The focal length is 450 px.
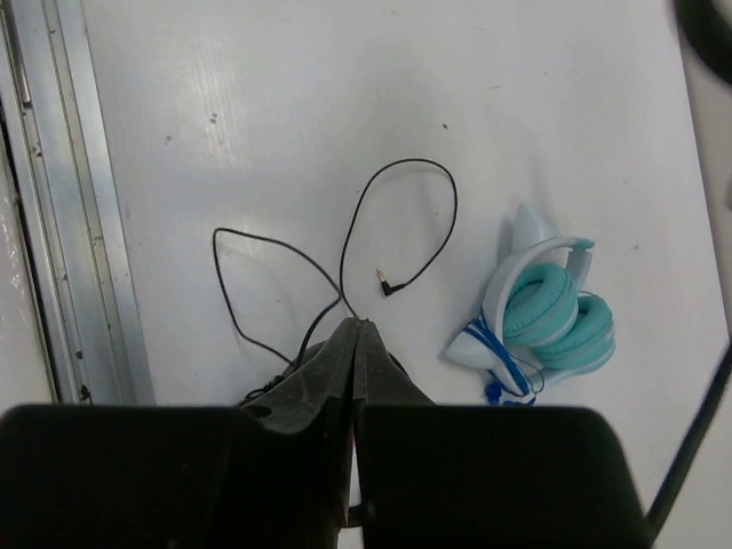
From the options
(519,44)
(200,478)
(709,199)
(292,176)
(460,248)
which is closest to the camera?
(200,478)

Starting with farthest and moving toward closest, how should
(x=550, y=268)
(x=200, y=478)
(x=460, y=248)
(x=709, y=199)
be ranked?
(x=709, y=199) > (x=460, y=248) > (x=550, y=268) > (x=200, y=478)

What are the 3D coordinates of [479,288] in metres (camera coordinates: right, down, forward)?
(0.107, 0.018, 0.465)

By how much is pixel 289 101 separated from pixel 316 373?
360 millimetres

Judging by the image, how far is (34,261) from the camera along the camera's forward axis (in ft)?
1.088

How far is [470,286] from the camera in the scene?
0.461 m

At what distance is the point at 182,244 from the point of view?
365 mm

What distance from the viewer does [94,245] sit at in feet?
1.136

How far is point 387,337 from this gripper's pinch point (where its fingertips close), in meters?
0.280

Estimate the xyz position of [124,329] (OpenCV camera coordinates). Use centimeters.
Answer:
(-19.8, 4.6, 35.0)

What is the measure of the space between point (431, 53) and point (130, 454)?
0.494 metres

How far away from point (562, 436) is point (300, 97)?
419 millimetres

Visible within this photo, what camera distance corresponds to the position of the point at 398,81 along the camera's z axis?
444 millimetres

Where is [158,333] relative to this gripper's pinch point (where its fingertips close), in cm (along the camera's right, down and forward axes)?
(-16.7, 3.0, 20.6)

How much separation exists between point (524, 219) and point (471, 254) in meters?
0.062

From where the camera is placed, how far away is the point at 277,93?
0.400 meters

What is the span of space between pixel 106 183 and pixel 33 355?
137mm

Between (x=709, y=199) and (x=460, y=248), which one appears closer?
(x=460, y=248)

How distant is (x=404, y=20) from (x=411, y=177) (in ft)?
0.530

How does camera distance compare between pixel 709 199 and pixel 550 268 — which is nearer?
pixel 550 268

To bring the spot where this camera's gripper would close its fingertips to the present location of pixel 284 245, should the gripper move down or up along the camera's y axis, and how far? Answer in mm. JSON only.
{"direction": "up", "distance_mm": 42}

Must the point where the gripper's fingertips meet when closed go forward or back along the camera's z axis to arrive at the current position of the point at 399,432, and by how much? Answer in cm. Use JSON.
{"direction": "back", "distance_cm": 11.6}

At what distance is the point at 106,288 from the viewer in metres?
0.348

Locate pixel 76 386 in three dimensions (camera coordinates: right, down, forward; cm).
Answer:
(-22.9, 8.8, 33.8)

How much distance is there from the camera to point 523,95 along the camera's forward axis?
499mm

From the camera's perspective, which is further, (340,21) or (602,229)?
(602,229)

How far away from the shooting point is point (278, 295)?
39.1cm
